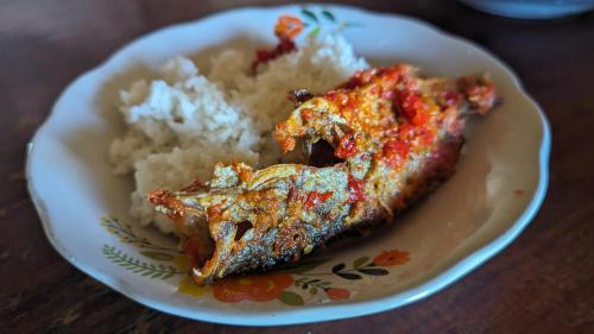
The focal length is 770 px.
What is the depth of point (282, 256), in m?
0.317
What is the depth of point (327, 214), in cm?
32.0
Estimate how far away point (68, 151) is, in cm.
36.1
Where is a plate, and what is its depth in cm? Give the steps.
Position in the image: (336, 269)
Opposite edges: (30, 190), (547, 176)
Span in the image = sqrt((547 - 30)**2 + (190 - 176)**2) = 517 px
Actual span ~ 22.3 cm
Depth = focal length * actual span / span in the image = 770 * 22.3 / 517 = 33.2 cm
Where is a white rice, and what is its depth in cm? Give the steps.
Position in the image: (216, 114)
Opposite edges: (114, 169), (349, 45)
Span in the image = sqrt((349 - 114)**2 + (169 - 45)**2) = 266 px
Actual span ~ 13.1 cm
Depth = focal length * actual span / span in the image = 770 * 13.1 / 266 = 37.9 cm
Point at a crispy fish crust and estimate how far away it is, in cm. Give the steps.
Position in the image: (332, 188)
Opposite edges: (184, 247), (491, 83)
Span in the image = sqrt((491 - 184)**2 + (247 - 83)**2) = 348 px
Actual span ~ 14.6 cm
Depth = focal length * actual span / span in the image = 770 * 14.6 / 348 = 32.3 cm
